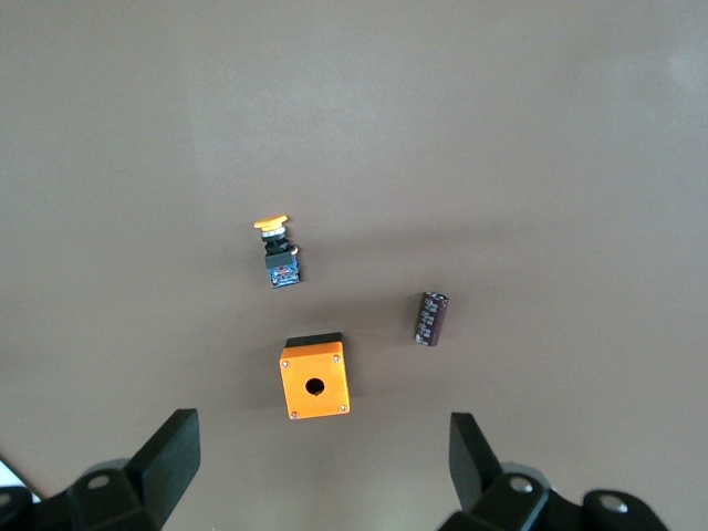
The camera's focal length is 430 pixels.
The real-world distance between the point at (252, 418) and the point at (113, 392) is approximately 18cm.
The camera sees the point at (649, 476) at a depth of 61cm.
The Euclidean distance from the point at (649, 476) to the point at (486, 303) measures 37cm.
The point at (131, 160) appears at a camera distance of 49cm.
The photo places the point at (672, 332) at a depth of 56cm.
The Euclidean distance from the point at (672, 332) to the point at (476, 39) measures 45cm.
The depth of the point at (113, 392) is 56cm.
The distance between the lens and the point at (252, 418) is 57cm.
